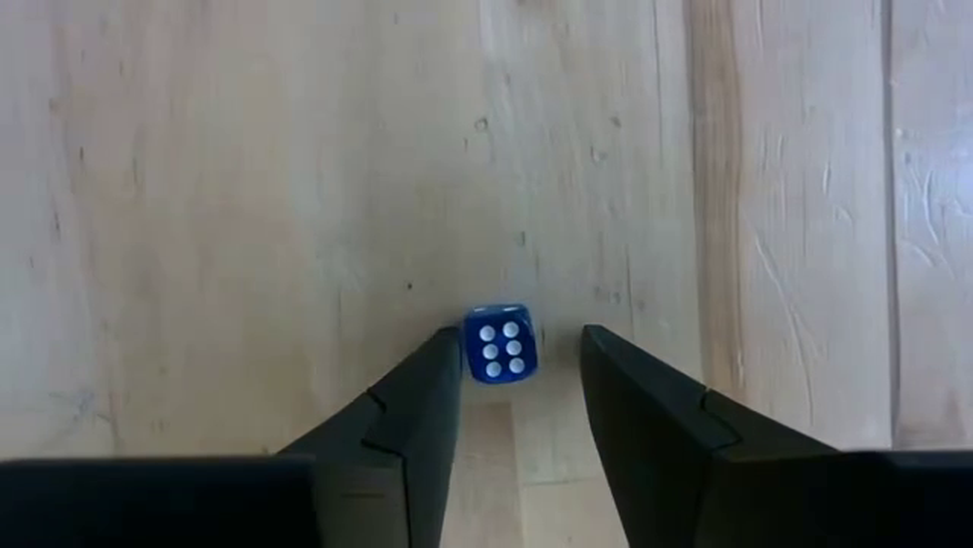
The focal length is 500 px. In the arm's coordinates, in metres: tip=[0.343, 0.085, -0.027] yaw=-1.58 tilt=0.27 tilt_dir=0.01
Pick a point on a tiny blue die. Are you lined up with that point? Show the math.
Tiny blue die: at (500, 343)
Going straight down, the gripper lands at: (532, 355)
Offset right in the image ≈ -0.008 m
Offset up in the image ≈ 0.008 m
Image right, in the arm's axes = (cos(yaw), sin(yaw)) = (cos(-1.58), sin(-1.58)) = (-0.009, -1.000)
Image up, in the arm's axes = (-sin(yaw), cos(yaw)) = (1.000, -0.009)
Move = offset right * image right + offset up * image up = -0.008 * (-0.009, -1.000) + 0.008 * (1.000, -0.009) = (0.008, 0.008) m
Target = tip + move = (0.343, 0.085) + (0.008, 0.008) = (0.351, 0.093) m
Distance to move = sqrt(0.008^2 + 0.008^2) = 0.011 m
Lined up (within 0.02 m)? 0.011 < 0.02, so yes
